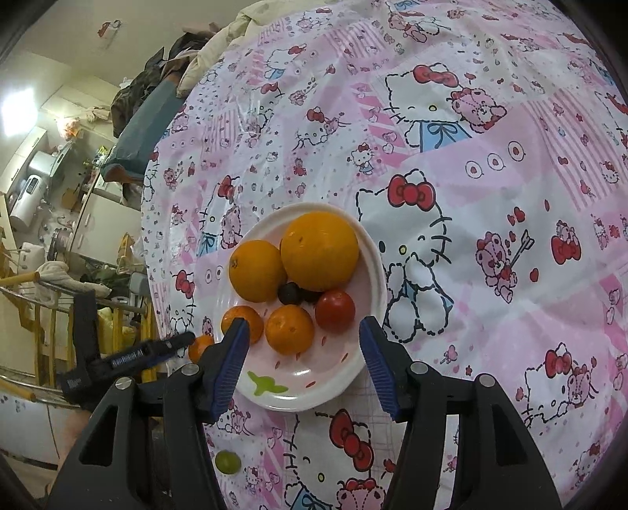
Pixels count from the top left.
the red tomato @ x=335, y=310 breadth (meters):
0.032
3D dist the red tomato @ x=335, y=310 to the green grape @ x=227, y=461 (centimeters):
22.6
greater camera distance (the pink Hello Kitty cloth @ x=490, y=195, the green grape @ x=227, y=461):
green grape
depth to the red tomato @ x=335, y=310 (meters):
0.179
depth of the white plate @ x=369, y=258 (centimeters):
17.7
